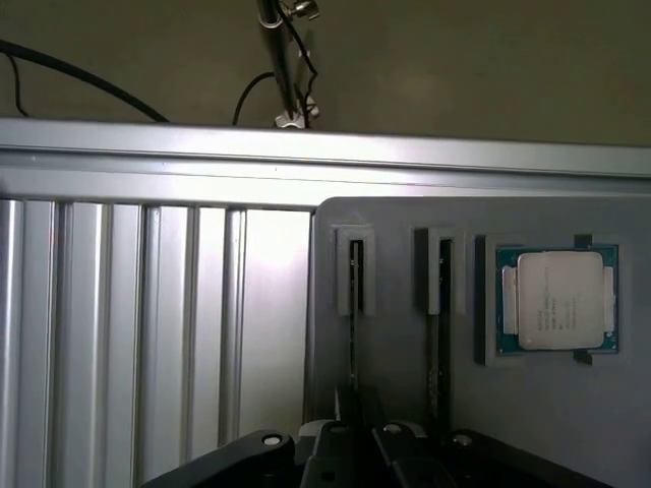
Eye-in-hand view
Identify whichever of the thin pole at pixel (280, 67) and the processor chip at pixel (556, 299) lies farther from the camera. The thin pole.
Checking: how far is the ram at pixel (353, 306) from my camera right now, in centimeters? 16.5 cm.
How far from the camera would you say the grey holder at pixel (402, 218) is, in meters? 0.181 m.
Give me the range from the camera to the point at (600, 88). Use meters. 1.058 m.
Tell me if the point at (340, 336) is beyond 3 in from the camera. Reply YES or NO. YES.
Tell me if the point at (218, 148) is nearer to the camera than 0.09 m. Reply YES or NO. NO.
